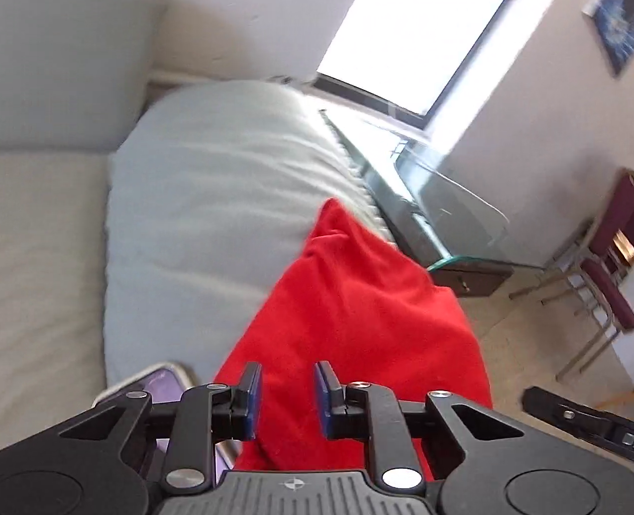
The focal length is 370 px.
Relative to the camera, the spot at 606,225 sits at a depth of 125 cm.
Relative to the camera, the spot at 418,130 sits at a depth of 107 cm.
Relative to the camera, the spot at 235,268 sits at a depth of 31 cm.
